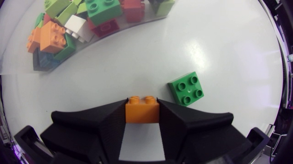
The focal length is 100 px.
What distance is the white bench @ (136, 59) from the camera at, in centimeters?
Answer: 12.5 cm
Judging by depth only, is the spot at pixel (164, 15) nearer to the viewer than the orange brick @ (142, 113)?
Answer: no
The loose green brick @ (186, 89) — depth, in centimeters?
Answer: 10.4 cm
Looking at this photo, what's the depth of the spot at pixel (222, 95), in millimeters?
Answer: 120 mm
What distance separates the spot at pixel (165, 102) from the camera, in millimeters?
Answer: 87 mm
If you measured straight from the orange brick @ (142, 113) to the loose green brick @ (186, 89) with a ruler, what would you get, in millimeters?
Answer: 53 mm
